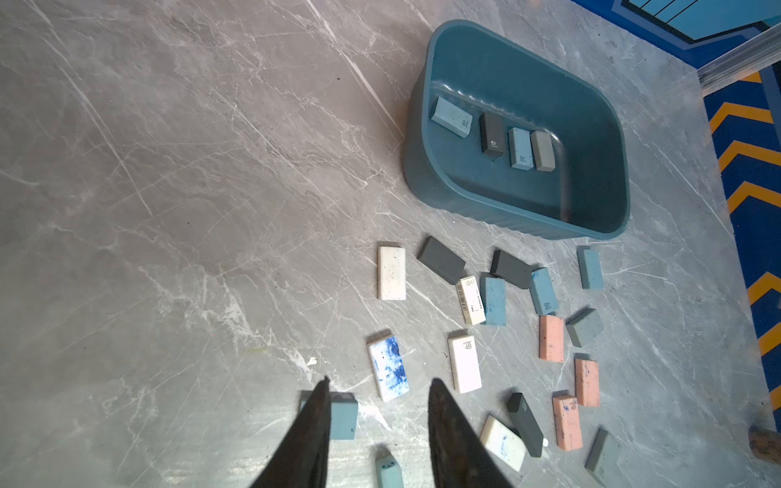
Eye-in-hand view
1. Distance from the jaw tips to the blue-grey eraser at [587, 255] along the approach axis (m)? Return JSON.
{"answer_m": 0.225}
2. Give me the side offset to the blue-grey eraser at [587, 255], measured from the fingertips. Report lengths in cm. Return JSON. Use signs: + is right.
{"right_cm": 24.9}
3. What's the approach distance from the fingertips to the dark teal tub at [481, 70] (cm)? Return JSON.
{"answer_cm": 27.2}
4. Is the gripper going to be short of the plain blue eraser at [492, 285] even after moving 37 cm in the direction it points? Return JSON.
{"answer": false}
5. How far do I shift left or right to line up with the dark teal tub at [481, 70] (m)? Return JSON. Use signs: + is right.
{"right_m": 0.106}
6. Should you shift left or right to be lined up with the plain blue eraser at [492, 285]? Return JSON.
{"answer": "right"}
